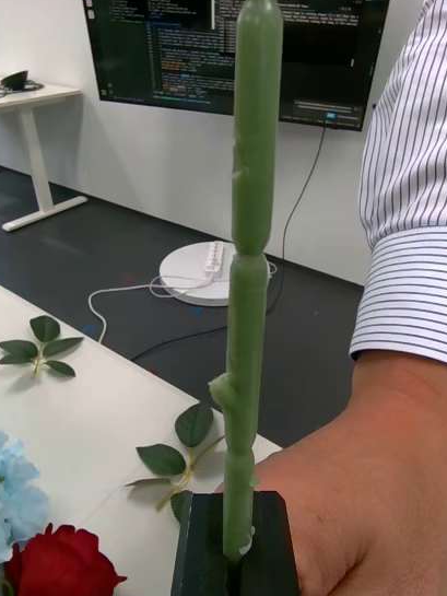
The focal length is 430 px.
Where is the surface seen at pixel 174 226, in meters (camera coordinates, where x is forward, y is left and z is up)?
(2.533, 0.289, 0.420)

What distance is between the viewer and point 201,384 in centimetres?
151.5

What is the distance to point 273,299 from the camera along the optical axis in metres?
1.940

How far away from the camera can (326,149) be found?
175.5cm

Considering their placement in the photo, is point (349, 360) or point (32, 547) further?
point (349, 360)

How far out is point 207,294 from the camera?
190.3cm

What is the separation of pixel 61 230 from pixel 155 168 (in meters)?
0.669

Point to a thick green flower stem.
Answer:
(249, 269)

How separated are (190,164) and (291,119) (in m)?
0.697

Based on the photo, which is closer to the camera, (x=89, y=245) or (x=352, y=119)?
(x=352, y=119)

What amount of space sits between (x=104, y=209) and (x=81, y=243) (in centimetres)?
45.7

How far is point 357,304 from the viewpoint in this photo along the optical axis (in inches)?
75.23

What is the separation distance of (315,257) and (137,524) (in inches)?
71.20

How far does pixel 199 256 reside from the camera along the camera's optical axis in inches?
85.40

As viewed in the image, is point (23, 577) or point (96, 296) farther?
point (96, 296)

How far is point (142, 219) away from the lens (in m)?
2.614

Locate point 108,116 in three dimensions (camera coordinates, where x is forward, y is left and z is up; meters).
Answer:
(2.330, 0.628, 0.995)

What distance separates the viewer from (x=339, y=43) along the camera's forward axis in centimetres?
141.3
